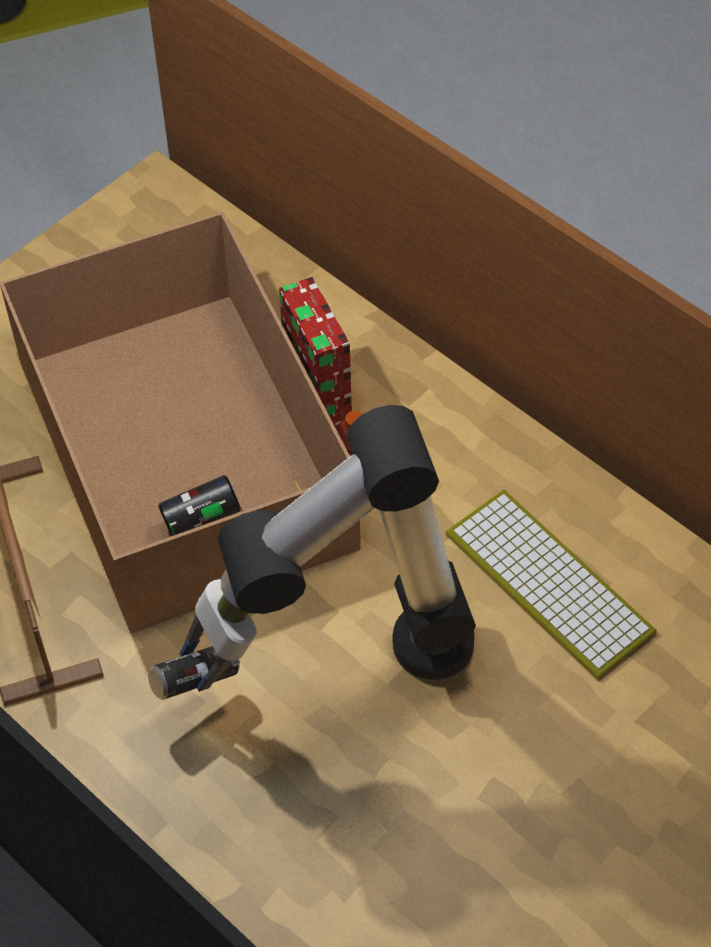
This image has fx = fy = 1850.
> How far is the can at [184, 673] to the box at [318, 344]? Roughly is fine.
About 0.6 m
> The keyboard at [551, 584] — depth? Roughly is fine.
About 3.0 m
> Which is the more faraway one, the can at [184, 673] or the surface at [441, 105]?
The surface at [441, 105]
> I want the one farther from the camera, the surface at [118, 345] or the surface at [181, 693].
The surface at [118, 345]
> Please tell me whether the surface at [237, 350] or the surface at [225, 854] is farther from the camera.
The surface at [237, 350]
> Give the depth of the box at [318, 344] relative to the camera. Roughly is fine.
About 3.0 m
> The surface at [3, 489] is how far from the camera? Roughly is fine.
About 3.0 m
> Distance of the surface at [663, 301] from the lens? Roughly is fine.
About 2.8 m
